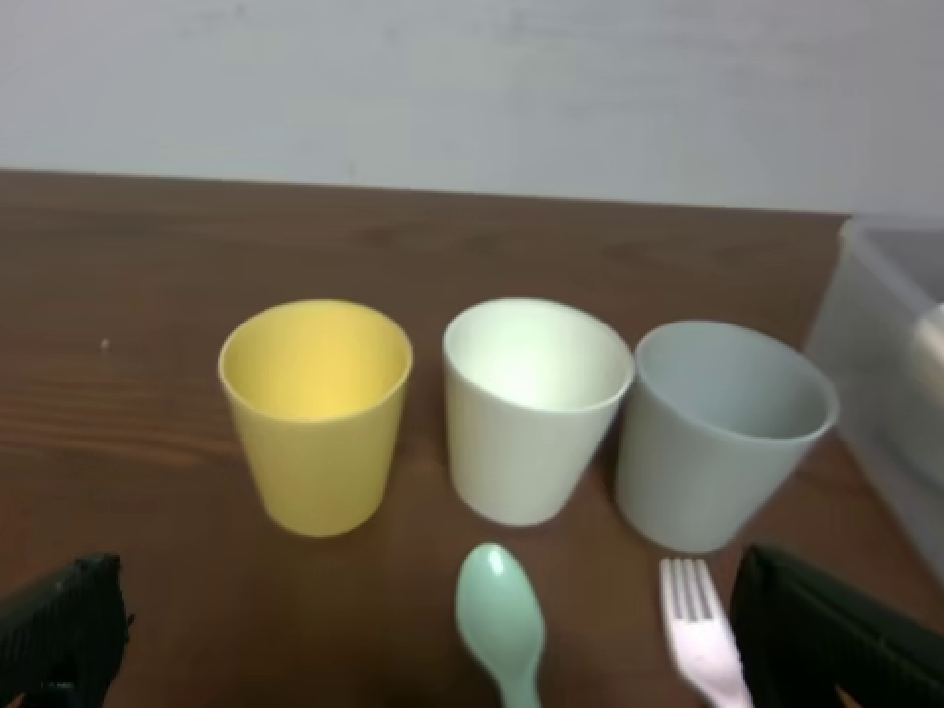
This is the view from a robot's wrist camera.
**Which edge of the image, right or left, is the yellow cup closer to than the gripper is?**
left

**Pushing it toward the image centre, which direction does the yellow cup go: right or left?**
right

